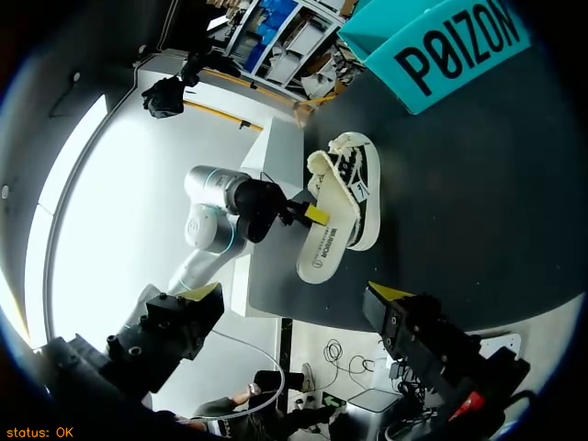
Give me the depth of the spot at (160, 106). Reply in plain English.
The spot at (160, 106) sits about 41.2 inches away.
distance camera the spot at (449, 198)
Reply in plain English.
Estimated at 8.3 inches.
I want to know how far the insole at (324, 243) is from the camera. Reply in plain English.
It's roughly 11.9 inches from the lens.
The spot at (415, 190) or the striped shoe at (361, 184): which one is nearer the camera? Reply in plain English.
The spot at (415, 190), I think.
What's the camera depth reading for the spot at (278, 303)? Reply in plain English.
Around 21.8 inches.
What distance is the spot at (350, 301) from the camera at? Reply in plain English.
Estimated at 12.9 inches.
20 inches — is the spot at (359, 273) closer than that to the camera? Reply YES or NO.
YES
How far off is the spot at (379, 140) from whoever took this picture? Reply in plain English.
I'd say 14.2 inches.
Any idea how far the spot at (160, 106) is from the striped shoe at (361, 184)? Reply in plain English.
Just about 63.0 inches.
